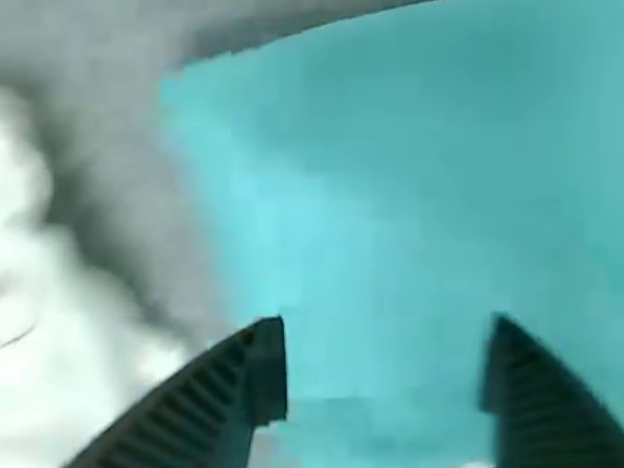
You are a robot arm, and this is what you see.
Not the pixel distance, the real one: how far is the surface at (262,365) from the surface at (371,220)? 0.087 m
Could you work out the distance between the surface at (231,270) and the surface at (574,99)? 0.113 m
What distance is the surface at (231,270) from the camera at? 0.206 m
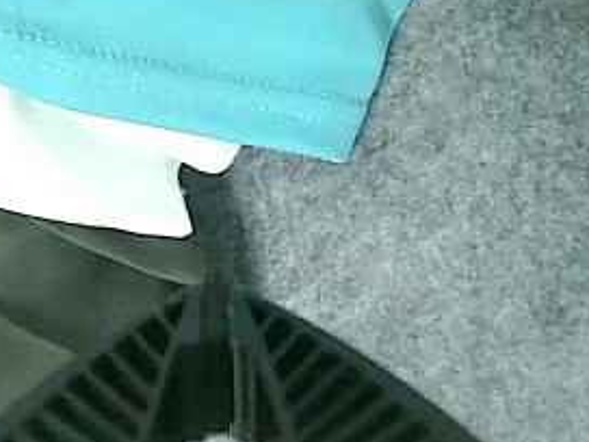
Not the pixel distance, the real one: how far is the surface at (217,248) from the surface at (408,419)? 0.171 m
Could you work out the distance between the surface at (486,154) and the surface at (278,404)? 0.164 m
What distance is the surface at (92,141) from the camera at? 0.239 m
